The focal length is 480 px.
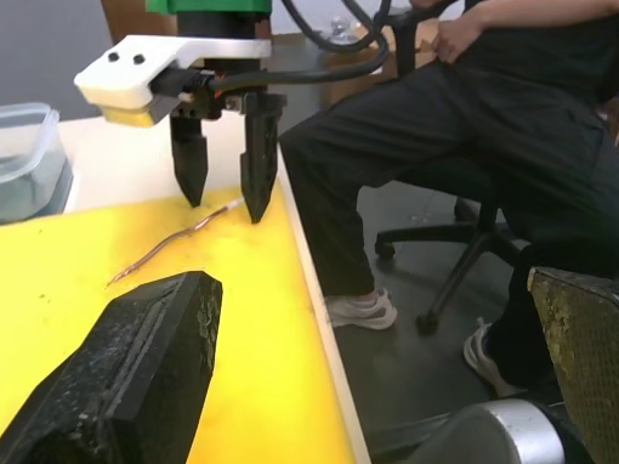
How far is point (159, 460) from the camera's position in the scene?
0.065 m

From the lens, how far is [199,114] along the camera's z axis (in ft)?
0.966

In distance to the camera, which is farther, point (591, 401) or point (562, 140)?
point (562, 140)

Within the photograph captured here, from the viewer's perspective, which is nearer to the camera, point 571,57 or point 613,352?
point 613,352

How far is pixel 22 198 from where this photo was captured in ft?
1.171

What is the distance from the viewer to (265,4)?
292 millimetres

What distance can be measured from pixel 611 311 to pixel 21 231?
0.371m

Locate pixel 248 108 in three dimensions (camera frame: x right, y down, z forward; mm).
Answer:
(-37, -74, 291)

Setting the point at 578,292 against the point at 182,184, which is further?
the point at 182,184

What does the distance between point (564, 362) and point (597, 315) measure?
1.5cm

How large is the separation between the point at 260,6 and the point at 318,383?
0.216m

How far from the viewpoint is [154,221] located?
345mm

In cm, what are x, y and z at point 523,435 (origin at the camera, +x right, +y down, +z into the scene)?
(13.9, 13.2, 30.2)

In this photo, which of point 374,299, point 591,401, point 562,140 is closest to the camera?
point 591,401

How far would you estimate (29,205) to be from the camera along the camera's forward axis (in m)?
0.363

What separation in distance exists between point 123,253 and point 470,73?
34.14 inches

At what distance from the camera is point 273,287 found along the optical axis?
28.2 centimetres

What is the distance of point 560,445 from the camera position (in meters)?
0.298

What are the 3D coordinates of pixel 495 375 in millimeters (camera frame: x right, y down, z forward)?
(427, 330, 1078)

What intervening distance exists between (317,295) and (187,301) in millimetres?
200

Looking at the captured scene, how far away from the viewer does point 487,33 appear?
3.178ft

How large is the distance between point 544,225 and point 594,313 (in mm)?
858

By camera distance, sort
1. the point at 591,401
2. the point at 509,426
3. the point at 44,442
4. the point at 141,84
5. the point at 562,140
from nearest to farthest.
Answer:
1. the point at 44,442
2. the point at 591,401
3. the point at 141,84
4. the point at 509,426
5. the point at 562,140
